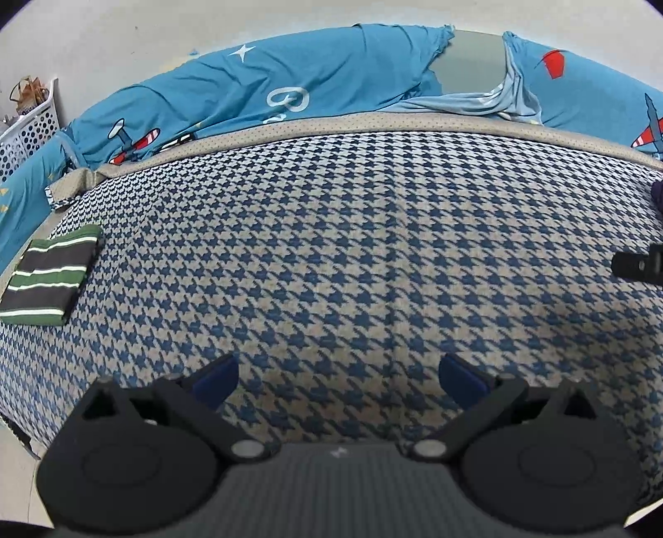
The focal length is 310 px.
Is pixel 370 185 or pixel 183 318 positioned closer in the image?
pixel 183 318

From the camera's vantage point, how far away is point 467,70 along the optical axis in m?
0.382

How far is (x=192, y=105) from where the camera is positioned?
1.506ft

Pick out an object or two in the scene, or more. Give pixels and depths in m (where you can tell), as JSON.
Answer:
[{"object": "blue printed quilt", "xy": [290, 87], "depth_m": 0.439}, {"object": "houndstooth bed cover", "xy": [352, 248], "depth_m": 0.303}, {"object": "white perforated basket", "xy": [29, 128]}]

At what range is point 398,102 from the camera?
1.406ft

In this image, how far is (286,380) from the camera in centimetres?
22.7

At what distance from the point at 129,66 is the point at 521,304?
864mm

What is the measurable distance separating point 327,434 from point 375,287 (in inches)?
5.14

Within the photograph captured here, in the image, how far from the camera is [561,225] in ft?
0.920

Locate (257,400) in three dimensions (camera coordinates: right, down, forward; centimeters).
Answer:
(-6.2, 8.7, 22.0)

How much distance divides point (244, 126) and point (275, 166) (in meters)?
0.150

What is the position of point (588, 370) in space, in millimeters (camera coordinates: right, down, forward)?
(201, 68, 183)

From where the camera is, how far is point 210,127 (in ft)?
1.564

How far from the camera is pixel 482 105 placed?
39.8 centimetres

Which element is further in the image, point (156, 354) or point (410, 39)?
point (410, 39)

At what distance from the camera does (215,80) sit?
432mm

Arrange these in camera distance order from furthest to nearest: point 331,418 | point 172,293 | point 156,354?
point 172,293 > point 156,354 > point 331,418

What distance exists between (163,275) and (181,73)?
0.421m
